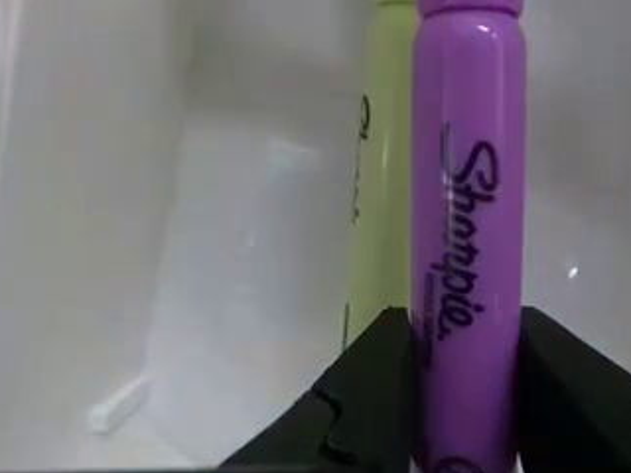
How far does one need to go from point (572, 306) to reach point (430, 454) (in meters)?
0.070

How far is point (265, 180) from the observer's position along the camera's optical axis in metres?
0.149

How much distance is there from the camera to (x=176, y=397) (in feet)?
0.534

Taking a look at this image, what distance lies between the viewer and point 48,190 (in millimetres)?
112

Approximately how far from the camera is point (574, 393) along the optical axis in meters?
0.070

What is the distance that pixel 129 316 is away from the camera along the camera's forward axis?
15.2cm

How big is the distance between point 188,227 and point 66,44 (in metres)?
0.057

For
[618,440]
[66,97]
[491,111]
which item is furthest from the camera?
[66,97]

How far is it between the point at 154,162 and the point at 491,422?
92mm

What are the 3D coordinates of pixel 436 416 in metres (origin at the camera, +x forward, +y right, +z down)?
(0.086, 0.017, 0.025)

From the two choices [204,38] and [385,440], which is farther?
[204,38]

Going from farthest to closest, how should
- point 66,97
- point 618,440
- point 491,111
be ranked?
point 66,97
point 491,111
point 618,440

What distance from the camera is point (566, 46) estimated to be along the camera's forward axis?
0.130 m

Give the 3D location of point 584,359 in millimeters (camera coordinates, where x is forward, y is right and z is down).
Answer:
(79, 35, 16)

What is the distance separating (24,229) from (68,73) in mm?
26

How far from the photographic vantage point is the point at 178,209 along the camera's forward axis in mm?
154

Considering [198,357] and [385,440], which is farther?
[198,357]

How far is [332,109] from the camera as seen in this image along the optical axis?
14.3cm

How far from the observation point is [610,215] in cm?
13.5

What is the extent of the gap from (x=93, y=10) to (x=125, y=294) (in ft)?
0.207

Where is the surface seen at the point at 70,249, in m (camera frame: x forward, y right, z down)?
(0.123, -0.044, 0.002)

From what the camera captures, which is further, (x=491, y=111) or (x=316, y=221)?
(x=316, y=221)
